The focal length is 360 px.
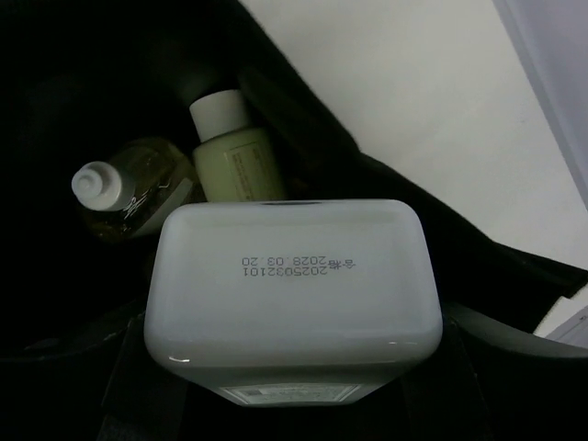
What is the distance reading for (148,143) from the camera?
259 mm

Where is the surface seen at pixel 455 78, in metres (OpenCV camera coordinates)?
(0.186, -0.172, 0.421)

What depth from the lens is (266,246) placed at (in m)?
0.09

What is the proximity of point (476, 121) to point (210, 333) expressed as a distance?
1.494 feet

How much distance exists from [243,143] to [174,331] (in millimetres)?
201

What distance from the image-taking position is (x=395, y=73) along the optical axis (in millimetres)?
408

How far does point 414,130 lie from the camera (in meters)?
0.43

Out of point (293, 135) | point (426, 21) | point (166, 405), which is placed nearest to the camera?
point (166, 405)

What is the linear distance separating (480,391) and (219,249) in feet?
0.20

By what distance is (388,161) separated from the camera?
1.408ft

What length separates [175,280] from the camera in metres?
0.08

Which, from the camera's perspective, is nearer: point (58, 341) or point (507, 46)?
point (58, 341)

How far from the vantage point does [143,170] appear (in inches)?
9.80

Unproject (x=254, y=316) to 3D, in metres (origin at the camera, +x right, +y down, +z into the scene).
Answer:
(-0.009, 0.020, 0.078)

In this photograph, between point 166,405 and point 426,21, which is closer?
point 166,405

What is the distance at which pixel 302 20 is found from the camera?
0.38 metres

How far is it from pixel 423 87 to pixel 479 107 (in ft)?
0.26

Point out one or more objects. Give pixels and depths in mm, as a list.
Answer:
- flat white bottle (294, 277): 82 mm
